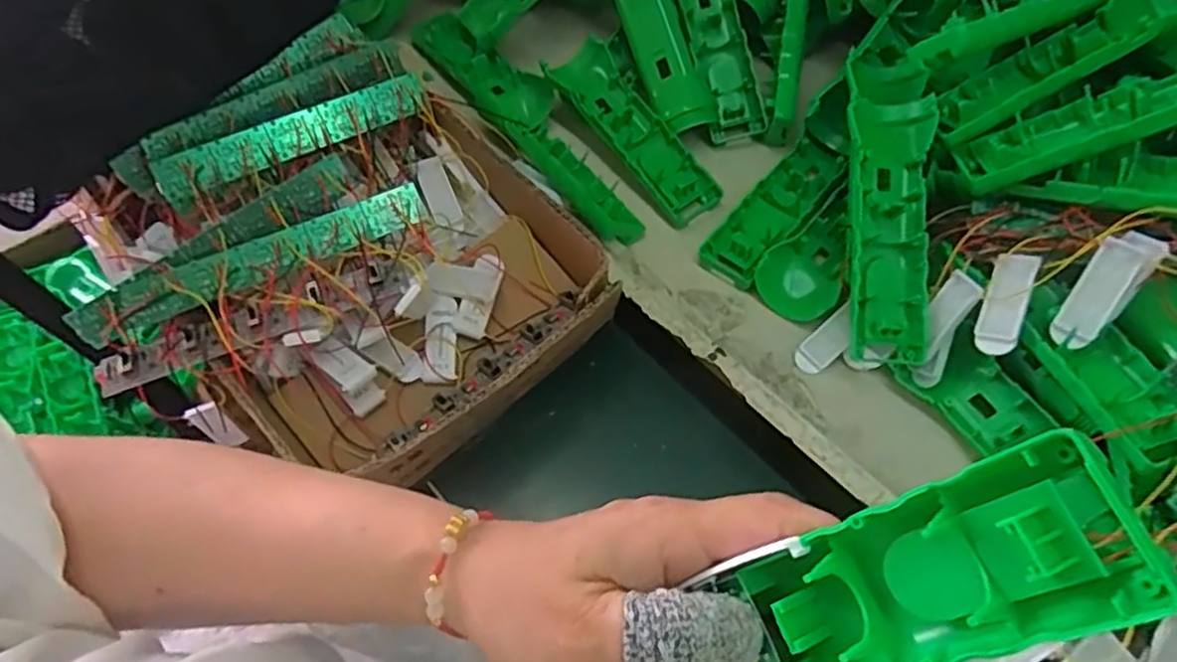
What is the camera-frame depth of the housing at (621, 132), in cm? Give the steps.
Edges: (573, 56), (697, 216)
Physical size across the view ≈ 14.7 cm
Size in pixels = √((697 − 573)² + (216 − 56)²) = 202 px
Focal length ≈ 730 px
Depth = focal length × physical size / size in pixels = 730 × 14.7 / 202 = 53.1 cm
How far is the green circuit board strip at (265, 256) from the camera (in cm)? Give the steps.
Edges: (74, 330), (418, 194)
Physical size across the view ≈ 22.0 cm
Size in pixels = √((418 − 74)² + (330 − 194)²) = 370 px
Depth = focal length × physical size / size in pixels = 730 × 22.0 / 370 = 43.4 cm
